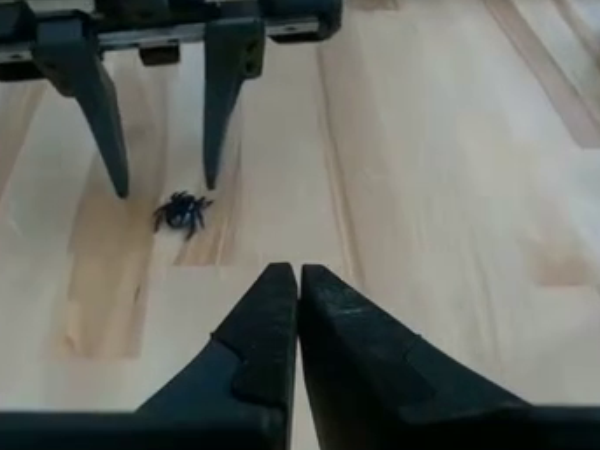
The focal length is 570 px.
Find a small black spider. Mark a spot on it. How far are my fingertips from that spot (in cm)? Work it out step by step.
Where the fingertips would meet: pixel (307, 300), depth ≈ 10.9 cm
Small black spider: pixel (181, 212), depth ≈ 29.6 cm
Forward = object depth − fingertip depth = 29.6 − 10.9 = 18.7 cm
Right of the fingertips ≈ -4.7 cm
Down from the fingertips ≈ -1.3 cm
Distance = √(forward² + right² + down²) = √(18.7² + (-4.7)² + (-1.3)²) = 19.3 cm
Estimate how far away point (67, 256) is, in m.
0.28
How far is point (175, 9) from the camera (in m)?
0.27
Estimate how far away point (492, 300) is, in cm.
25.7
